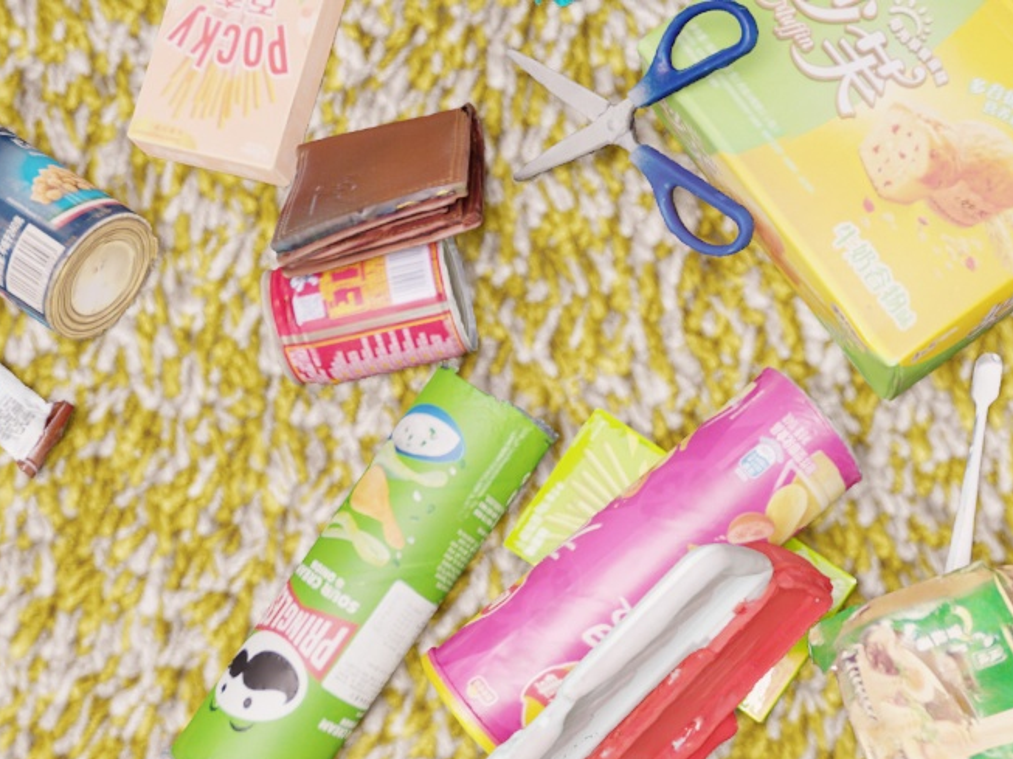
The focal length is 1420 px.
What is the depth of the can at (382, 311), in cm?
71.3
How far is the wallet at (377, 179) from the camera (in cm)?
70.7
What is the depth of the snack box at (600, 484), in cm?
70.4
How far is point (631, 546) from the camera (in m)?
0.62
